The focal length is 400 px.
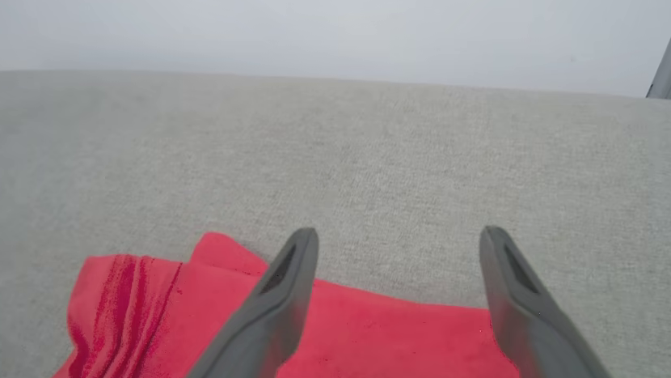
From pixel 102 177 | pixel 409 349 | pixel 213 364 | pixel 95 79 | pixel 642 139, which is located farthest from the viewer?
pixel 95 79

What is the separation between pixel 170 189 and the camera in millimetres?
313

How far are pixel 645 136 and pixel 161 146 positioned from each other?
39.0 cm

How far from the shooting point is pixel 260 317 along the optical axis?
0.261 feet

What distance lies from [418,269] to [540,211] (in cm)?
8.7

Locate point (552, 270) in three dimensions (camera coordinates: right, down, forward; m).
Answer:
(0.120, 0.046, 0.210)

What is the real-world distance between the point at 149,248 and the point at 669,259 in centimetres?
31.7

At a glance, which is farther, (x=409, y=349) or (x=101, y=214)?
(x=101, y=214)

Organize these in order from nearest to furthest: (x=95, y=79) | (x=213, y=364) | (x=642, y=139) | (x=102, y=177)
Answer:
1. (x=213, y=364)
2. (x=642, y=139)
3. (x=102, y=177)
4. (x=95, y=79)

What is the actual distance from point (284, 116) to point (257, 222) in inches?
4.67

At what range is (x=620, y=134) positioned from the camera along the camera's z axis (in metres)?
0.274

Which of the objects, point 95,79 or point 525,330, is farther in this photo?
point 95,79

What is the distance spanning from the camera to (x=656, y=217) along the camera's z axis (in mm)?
221

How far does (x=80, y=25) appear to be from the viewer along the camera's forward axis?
653 millimetres

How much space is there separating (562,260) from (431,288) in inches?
3.04

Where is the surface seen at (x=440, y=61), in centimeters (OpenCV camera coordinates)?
(14.1, -17.3, 51.8)

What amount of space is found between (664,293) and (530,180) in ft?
0.327

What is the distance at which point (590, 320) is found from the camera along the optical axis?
0.621 feet

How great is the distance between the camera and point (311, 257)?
100mm

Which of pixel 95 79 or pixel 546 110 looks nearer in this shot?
pixel 546 110

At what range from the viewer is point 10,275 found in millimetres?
289

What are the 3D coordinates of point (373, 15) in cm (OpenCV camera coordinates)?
(4.8, -22.3, 50.1)

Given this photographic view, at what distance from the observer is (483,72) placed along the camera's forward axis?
0.509 metres
